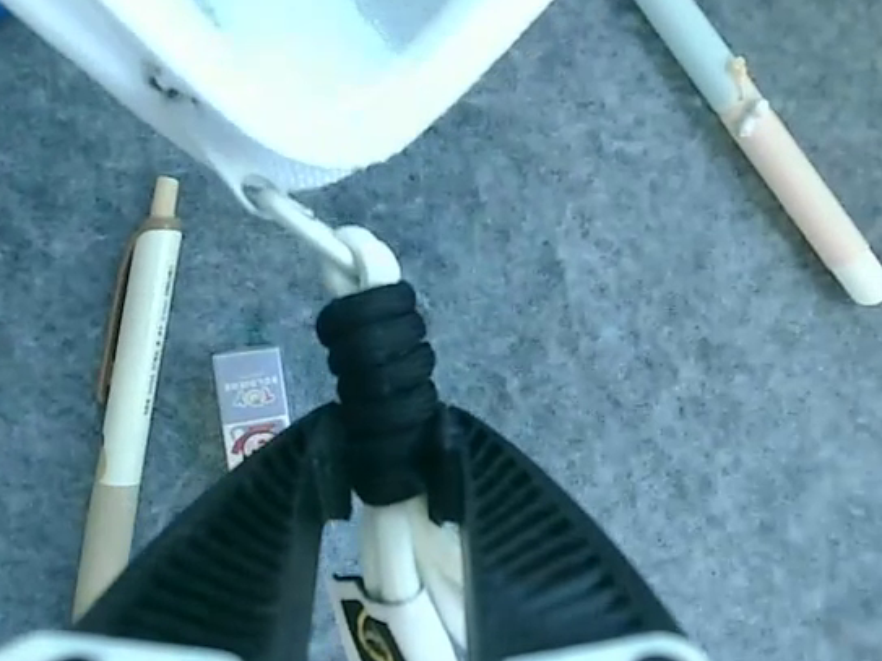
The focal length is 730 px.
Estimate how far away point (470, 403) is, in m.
0.201
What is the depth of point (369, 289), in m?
0.123
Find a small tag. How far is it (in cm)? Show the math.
Pixel: (247, 374)
Endpoints: (220, 411), (286, 402)
Apparent size = √((286 − 220)² + (411 − 402)²) = 67 px
Real size ≈ 1.7 cm
Distance = focal length × real size ÷ apparent size = 730 × 1.7 ÷ 67 = 18.5 cm
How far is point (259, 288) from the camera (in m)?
0.192
